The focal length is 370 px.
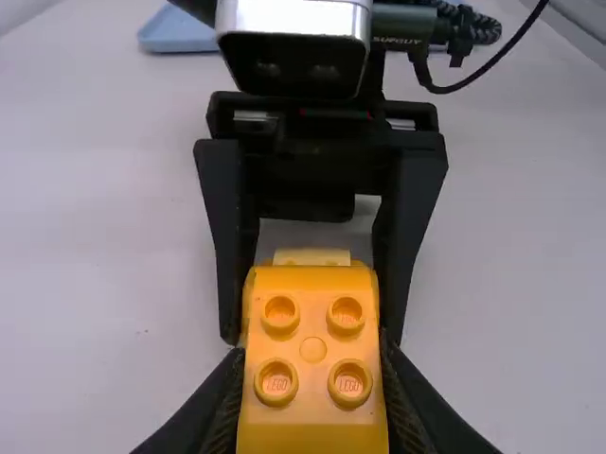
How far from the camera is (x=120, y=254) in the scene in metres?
0.206

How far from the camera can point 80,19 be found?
488 millimetres

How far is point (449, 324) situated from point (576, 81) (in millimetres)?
309

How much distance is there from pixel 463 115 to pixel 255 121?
0.212 meters

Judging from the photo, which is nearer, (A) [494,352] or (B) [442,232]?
(A) [494,352]

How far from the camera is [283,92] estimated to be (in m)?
0.130

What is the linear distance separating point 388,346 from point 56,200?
0.793 feet

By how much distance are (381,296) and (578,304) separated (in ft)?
0.357

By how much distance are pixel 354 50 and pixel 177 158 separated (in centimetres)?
19.9

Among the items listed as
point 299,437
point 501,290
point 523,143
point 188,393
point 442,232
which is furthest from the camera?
point 523,143

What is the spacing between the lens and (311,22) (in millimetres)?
95

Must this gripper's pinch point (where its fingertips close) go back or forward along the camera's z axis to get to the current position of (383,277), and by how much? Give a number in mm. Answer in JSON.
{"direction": "forward", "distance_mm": 56}

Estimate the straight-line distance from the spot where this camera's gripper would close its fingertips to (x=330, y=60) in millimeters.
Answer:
85

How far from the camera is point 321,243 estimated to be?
0.210 meters

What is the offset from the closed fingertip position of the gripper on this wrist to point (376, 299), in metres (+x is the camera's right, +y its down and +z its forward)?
(0.018, -0.015, 0.008)

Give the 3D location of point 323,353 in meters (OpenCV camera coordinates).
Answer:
(0.003, 0.029, 0.087)

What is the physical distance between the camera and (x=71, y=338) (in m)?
0.172

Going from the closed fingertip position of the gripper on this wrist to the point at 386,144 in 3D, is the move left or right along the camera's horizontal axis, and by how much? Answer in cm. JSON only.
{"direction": "right", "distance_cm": 3.0}

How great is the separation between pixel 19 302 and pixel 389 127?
0.200 metres

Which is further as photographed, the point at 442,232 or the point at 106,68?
the point at 106,68

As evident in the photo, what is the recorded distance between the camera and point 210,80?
0.354 meters

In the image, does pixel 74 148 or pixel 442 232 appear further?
pixel 74 148

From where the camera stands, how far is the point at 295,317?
8.9 centimetres

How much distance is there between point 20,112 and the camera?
0.320 meters

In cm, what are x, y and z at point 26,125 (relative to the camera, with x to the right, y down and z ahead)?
(-23.7, -8.8, 30.4)

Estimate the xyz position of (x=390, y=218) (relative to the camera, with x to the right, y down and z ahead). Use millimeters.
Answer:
(32, -5, 151)

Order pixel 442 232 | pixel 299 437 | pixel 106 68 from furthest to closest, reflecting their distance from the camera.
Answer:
pixel 106 68
pixel 442 232
pixel 299 437
